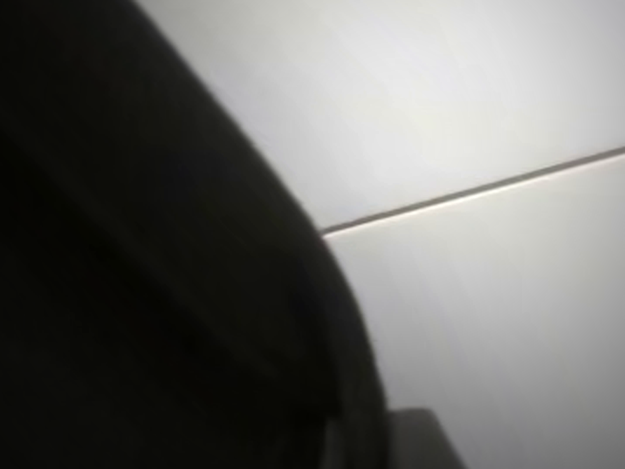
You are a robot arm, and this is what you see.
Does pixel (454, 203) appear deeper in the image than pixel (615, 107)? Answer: Yes.
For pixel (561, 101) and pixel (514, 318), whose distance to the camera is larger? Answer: pixel (514, 318)
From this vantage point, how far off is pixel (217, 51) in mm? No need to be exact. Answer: 509
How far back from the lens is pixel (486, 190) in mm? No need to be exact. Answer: 500
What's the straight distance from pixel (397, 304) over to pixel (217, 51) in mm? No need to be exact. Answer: 163
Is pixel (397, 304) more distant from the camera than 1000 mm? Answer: No.
